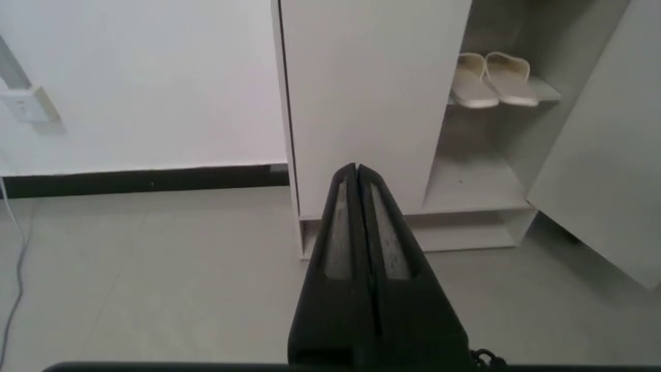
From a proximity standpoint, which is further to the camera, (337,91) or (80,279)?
(80,279)

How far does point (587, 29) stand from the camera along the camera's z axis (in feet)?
1.763

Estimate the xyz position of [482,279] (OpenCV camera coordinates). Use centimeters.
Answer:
(32.8, 19.2, 72.4)

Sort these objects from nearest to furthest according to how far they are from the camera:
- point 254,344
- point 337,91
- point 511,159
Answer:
point 337,91 < point 254,344 < point 511,159

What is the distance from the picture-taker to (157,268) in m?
0.746

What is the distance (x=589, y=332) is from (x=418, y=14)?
664mm

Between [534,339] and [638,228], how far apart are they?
0.264 m

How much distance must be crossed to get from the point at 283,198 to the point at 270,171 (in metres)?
0.081

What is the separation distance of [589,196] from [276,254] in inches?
24.06

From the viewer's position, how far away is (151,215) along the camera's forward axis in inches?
33.48

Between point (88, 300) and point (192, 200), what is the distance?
0.310 metres

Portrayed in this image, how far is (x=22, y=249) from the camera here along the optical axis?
2.577 feet

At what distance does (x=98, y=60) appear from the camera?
69.0 cm

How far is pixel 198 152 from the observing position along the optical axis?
84.7 cm

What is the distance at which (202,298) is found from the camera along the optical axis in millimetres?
694

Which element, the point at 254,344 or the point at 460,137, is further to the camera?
the point at 460,137

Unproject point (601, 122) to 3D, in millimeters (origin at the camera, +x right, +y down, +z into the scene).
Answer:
(423, -105, 524)

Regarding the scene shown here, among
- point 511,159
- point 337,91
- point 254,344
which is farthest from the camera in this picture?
point 511,159

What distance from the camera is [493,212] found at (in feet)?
2.685

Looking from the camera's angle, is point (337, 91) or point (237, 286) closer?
point (337, 91)

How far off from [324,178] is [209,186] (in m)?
0.456

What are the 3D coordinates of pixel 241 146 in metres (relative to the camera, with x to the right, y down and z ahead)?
(-0.221, -0.109, 0.845)

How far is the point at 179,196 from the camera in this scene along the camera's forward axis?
0.892 meters
